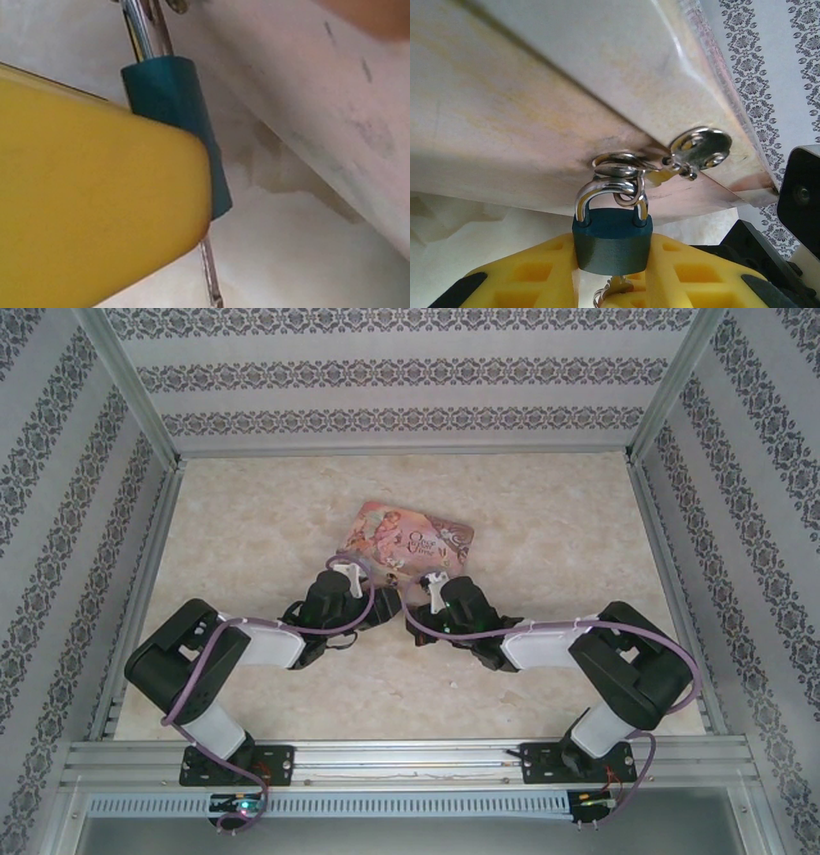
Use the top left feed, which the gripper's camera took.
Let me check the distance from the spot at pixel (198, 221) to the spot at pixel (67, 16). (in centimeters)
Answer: 20.0
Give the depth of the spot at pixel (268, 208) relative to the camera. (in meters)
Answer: 0.157
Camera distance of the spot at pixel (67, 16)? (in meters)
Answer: 0.248
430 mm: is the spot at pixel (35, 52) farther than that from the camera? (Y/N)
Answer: N
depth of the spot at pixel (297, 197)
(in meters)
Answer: 0.153
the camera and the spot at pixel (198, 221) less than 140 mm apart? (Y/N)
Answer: Y
